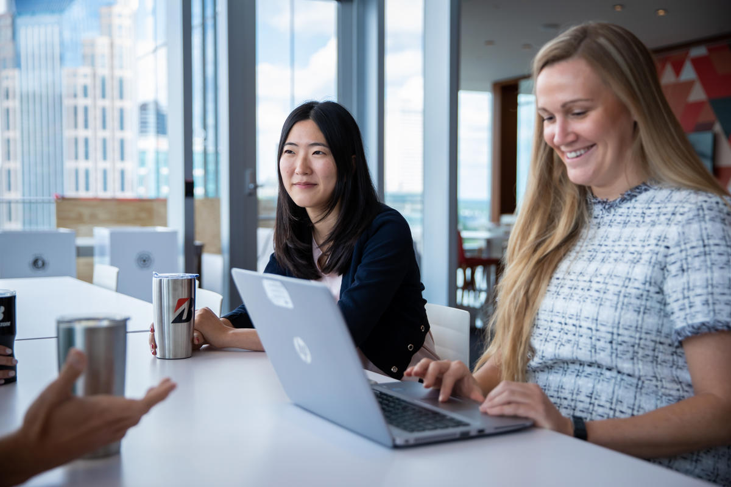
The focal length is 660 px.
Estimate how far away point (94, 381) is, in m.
0.715
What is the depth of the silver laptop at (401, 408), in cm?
85.9
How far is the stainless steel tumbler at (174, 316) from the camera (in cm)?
132.7
